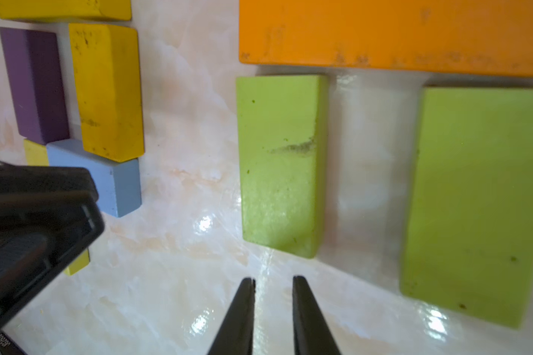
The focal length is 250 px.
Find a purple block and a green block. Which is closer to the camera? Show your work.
Purple block: pixel (28, 47), depth ≈ 13.8 cm
Green block: pixel (493, 141), depth ≈ 6.3 cm
Comparison: 6.3 < 13.8
Closer to the camera: green block
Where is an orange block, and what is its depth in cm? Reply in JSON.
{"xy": [495, 3], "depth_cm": 5.8}
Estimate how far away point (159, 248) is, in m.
0.152
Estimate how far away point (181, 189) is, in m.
0.133
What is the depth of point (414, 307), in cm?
9.6
